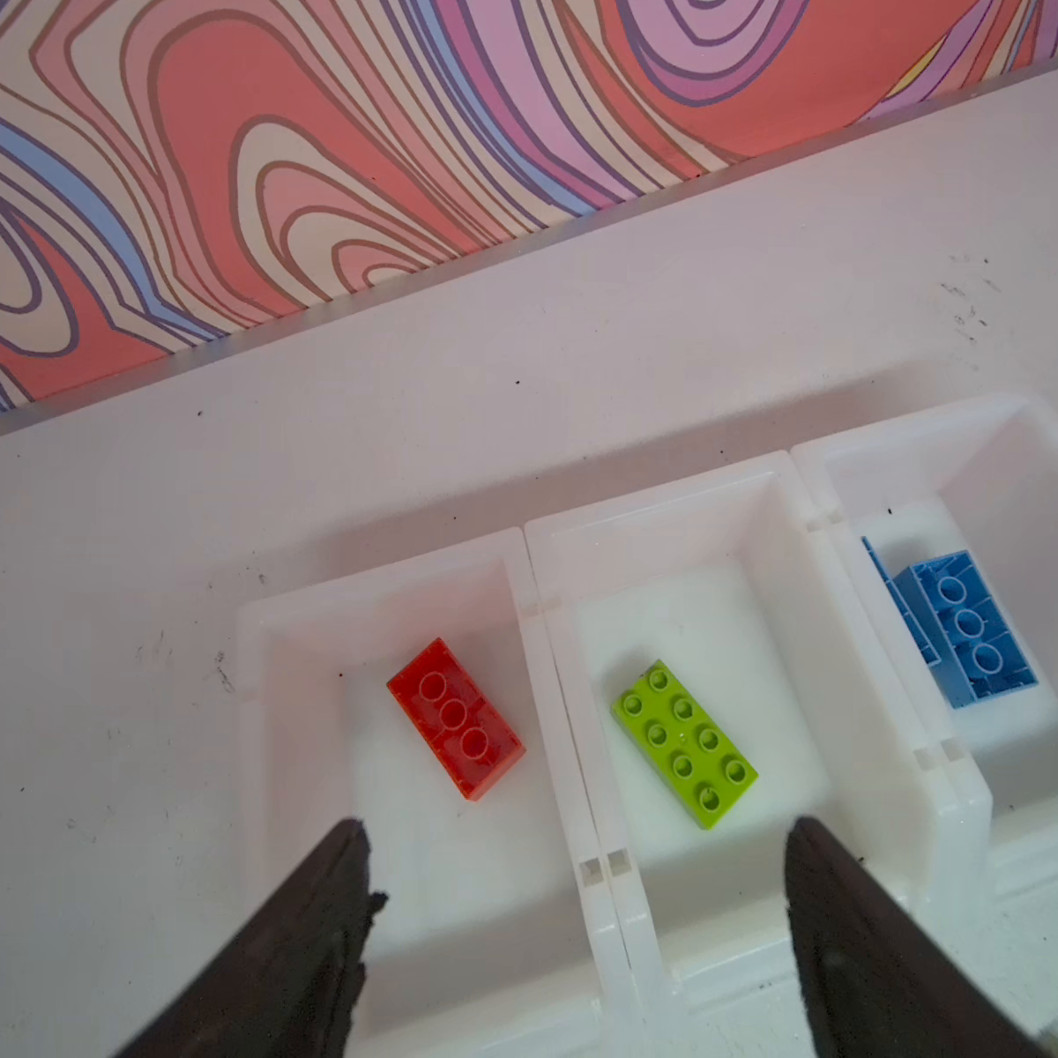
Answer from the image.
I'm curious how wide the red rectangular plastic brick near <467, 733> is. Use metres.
0.032
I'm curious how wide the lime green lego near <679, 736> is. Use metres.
0.032
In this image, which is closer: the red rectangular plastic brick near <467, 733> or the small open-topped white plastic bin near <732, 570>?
red rectangular plastic brick
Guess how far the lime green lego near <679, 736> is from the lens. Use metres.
0.265
